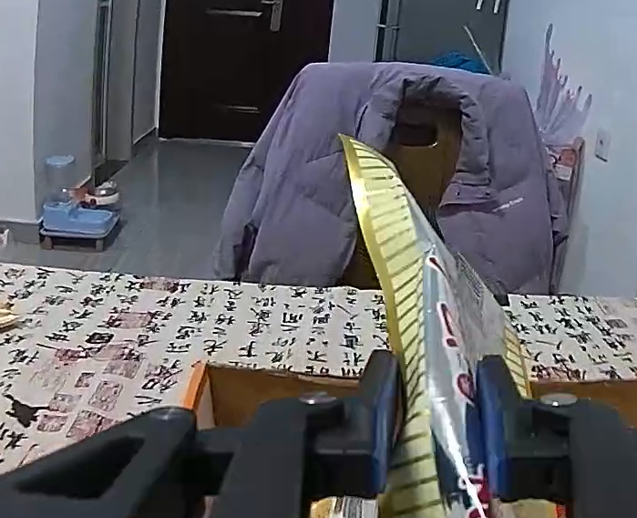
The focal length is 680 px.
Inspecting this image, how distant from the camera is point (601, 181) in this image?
1.87 meters

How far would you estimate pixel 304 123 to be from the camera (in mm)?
1194

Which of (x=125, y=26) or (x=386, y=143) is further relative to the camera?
(x=125, y=26)

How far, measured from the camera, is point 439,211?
1200mm

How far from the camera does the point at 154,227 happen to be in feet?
9.81

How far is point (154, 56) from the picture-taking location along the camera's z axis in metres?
4.42

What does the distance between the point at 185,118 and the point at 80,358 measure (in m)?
4.36

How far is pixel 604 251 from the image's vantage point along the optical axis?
1.81 m

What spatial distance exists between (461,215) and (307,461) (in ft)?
3.71

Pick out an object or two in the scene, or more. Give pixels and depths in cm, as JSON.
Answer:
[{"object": "tabletop", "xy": [128, 333], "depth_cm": 56.8}, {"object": "silver snack packet", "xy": [445, 326], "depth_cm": 14.7}]

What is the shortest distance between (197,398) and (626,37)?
1.76 meters

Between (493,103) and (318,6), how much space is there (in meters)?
3.62

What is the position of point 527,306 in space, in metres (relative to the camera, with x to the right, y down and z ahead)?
(0.211, 0.050, 0.671)

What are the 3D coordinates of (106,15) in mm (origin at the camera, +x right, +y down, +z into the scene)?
(-1204, -1290, 3449)

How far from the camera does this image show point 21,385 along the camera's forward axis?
47.0 centimetres

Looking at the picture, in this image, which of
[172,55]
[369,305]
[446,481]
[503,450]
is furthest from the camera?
[172,55]

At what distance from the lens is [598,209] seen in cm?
188.1

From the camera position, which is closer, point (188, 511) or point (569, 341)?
point (188, 511)
